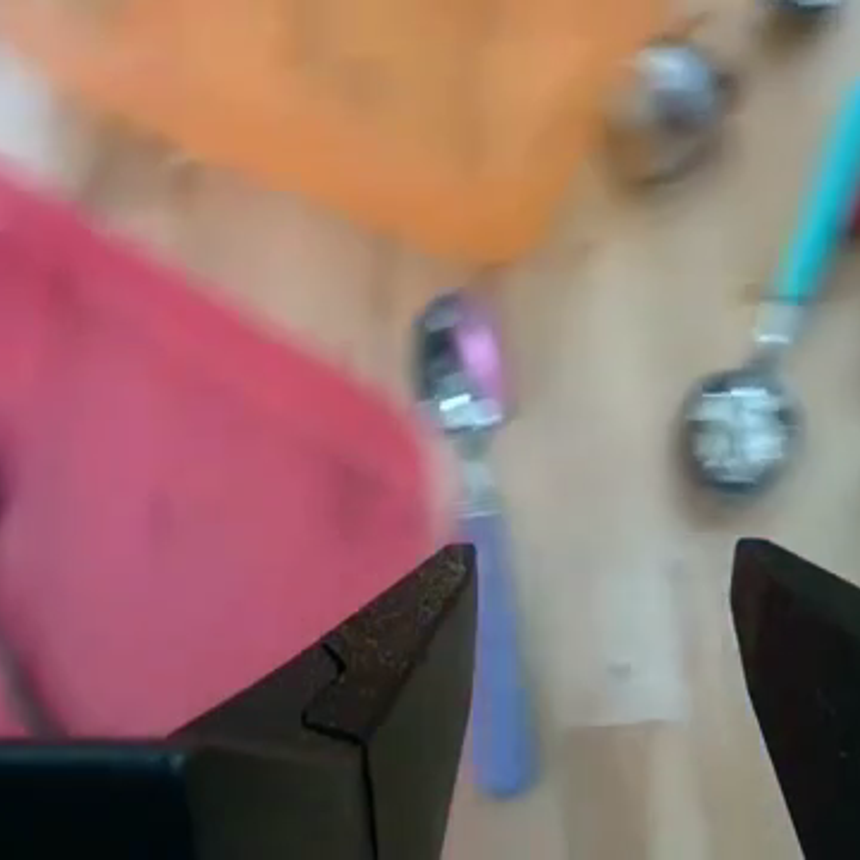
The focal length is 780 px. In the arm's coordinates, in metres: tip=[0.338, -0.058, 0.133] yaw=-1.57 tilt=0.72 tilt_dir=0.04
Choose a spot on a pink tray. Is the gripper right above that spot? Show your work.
Pink tray: at (204, 469)
Where the gripper would land: (589, 661)
Offset right in the picture ≈ -0.135 m
Offset up in the picture ≈ 0.067 m
Picture right, in the arm's axes = (cos(yaw), sin(yaw)) = (cos(-1.57), sin(-1.57)) = (0.001, -1.000)
Picture up, in the arm's axes = (-sin(yaw), cos(yaw)) = (1.000, 0.001)
Move = offset right * picture right + offset up * picture up = -0.135 * (0.001, -1.000) + 0.067 * (1.000, 0.001) = (0.067, 0.135) m
New position = tip + move = (0.338, -0.058) + (0.067, 0.135) = (0.405, 0.077) m
Length of the move = sqrt(0.067^2 + 0.135^2) = 0.151 m
Lined up (within 0.02 m)? 0.151 >= 0.02, so no
